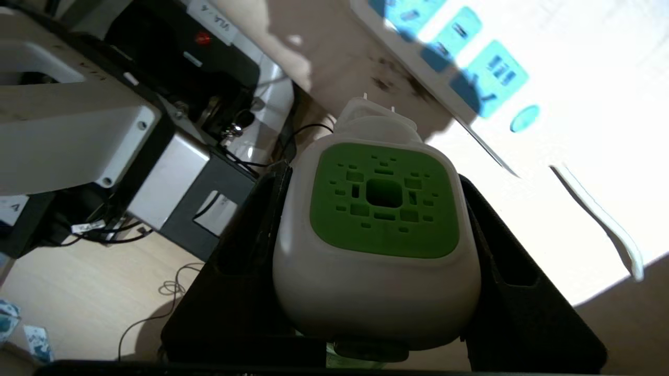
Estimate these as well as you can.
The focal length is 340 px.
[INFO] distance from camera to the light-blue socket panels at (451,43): 19.2cm
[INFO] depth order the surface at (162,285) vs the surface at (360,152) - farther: the surface at (162,285)
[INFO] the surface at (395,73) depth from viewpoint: 22.6cm
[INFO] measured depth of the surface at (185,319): 6.6cm
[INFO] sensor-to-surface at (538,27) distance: 19.2cm
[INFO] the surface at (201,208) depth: 46.2cm
